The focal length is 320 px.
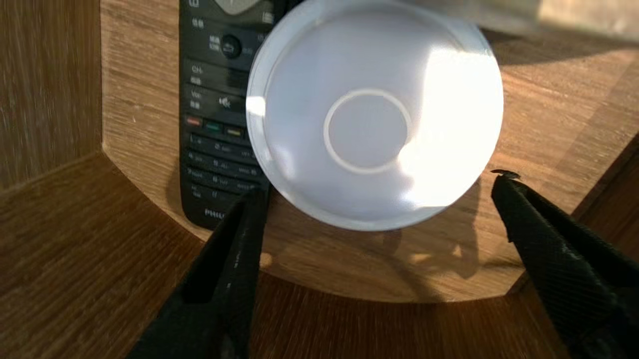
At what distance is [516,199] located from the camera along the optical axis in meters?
0.091

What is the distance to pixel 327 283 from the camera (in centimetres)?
20.6

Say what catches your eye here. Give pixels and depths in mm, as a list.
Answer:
- open drawer (549,100): 143 mm
- black remote (214,124): 148 mm

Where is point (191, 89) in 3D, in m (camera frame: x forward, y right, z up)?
(0.142, -0.058, 0.041)

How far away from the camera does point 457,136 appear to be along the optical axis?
0.356 ft

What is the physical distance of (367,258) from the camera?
0.193 meters

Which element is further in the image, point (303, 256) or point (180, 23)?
point (303, 256)

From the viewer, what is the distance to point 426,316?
0.192 meters

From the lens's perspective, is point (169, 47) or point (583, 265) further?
point (169, 47)

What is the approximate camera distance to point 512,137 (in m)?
0.152

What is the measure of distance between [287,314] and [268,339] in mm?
19

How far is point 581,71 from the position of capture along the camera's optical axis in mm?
136

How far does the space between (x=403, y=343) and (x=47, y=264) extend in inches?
6.98

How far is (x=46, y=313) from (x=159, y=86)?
112 mm

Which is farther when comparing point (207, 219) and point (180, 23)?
point (207, 219)

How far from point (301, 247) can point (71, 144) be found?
0.135 meters

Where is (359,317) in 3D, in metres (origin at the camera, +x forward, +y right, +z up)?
(0.195, 0.023, -0.083)

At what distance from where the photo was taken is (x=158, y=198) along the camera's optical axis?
0.195 metres
